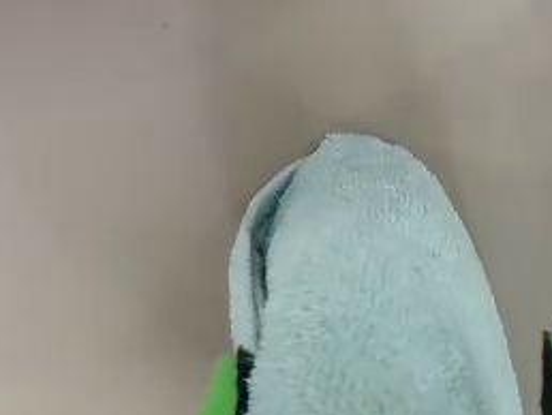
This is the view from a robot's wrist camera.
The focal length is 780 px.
How far does the camera sit from the spot at pixel (x=506, y=95) (centimetres)?
=> ~26.4 cm
How far does the camera sit from the spot at pixel (x=371, y=219) (centimetres)?
=> ~16.6 cm
How far does the camera sit from the spot at pixel (x=384, y=369) (centimetres)?
=> ~12.5 cm
How far does the camera sit from the spot at pixel (x=157, y=131) (centimetres)?
=> ~28.1 cm
How far does the camera sit from the spot at pixel (x=535, y=214) (centimetres)?
=> ~27.8 cm
How far does the camera sit from the spot at pixel (x=187, y=144) (centimetres)?
=> ~28.2 cm
